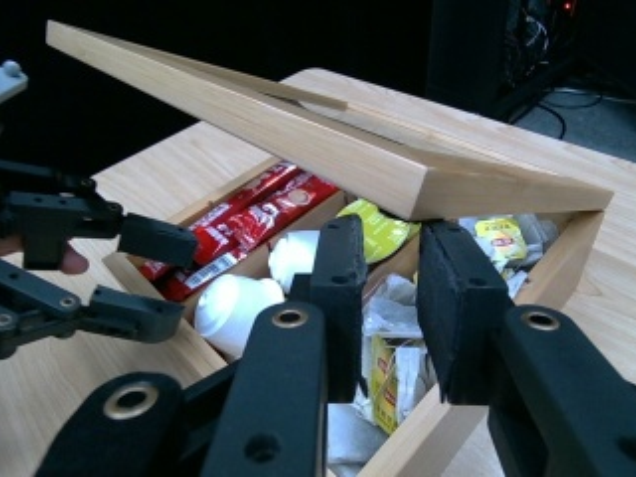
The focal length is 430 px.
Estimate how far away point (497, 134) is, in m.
0.457
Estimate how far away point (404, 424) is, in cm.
17.9
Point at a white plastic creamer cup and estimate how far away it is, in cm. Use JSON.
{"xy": [237, 297], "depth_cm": 22.5}
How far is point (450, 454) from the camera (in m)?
0.228
